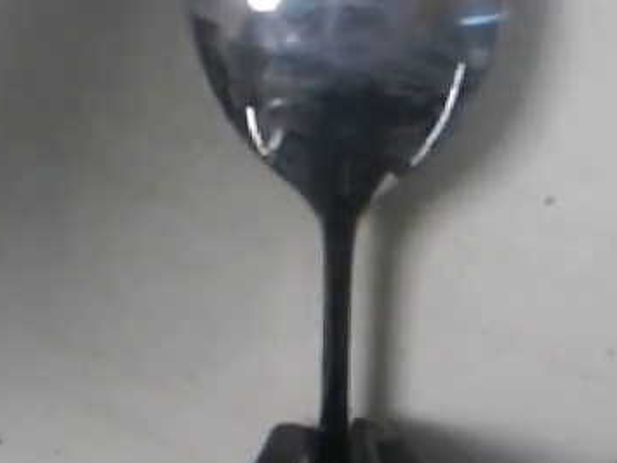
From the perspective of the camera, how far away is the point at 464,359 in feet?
0.40

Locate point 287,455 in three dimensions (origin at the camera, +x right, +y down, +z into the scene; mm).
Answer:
(-3, 27, 103)

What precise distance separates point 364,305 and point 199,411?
0.097 ft

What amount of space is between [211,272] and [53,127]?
0.095 ft

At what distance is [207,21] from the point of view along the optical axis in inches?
3.98

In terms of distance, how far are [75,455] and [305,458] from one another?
45mm

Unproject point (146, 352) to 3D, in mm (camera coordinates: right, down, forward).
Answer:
(-23, 18, 125)

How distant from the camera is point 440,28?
9.9cm

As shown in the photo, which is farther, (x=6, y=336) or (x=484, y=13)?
(x=6, y=336)

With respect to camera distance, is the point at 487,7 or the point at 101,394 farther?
the point at 101,394

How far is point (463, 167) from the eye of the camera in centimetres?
11.5

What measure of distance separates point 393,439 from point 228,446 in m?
0.03

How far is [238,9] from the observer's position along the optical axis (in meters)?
0.10

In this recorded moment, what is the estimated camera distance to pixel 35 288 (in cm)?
12.4

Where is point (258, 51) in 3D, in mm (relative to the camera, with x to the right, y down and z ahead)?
(-6, -21, 100)

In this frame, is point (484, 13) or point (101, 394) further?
point (101, 394)

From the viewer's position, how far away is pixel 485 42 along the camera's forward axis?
101 millimetres

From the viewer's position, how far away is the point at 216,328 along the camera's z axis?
0.12m

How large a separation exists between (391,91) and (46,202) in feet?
0.17

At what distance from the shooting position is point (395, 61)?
0.326 feet

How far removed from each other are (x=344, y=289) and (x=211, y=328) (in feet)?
0.08
